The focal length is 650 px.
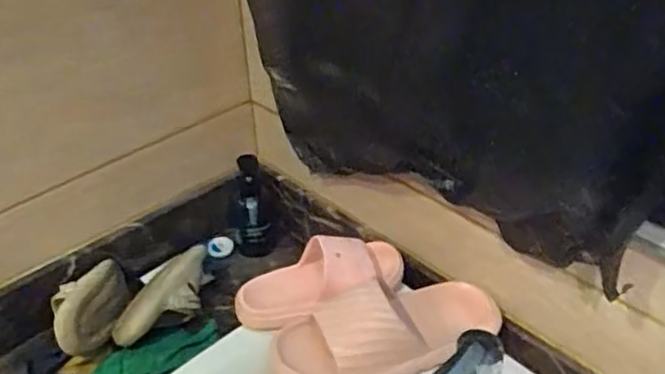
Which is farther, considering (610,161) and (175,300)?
(175,300)

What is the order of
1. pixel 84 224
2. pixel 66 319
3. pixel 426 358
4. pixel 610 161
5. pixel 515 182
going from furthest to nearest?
pixel 84 224 → pixel 66 319 → pixel 426 358 → pixel 515 182 → pixel 610 161

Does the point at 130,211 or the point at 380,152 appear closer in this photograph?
the point at 380,152

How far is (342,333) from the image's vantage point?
71.9 centimetres

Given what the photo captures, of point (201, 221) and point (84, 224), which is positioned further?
point (201, 221)

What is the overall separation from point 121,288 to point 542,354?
1.944 feet

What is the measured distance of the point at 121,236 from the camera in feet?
3.17

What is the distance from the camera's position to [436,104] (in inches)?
26.93

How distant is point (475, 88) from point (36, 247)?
24.46 inches

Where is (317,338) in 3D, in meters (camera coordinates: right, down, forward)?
(-0.017, 0.170, 0.736)

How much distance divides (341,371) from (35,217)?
0.46 meters

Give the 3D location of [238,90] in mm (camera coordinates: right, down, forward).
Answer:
(-142, -146, 988)

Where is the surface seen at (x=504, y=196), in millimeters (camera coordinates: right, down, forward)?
(173, 10, 660)

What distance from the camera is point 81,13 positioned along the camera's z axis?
794 mm

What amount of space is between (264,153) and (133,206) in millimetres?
214

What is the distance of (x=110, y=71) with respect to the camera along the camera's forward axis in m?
0.87

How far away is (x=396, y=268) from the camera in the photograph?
82.6 cm

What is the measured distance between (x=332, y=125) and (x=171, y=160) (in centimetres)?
29.8

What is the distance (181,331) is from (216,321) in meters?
0.05

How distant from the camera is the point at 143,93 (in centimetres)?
92.1

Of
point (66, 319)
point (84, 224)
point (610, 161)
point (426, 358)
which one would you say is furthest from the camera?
point (84, 224)

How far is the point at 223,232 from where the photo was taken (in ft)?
3.49

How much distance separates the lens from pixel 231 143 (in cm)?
102.6
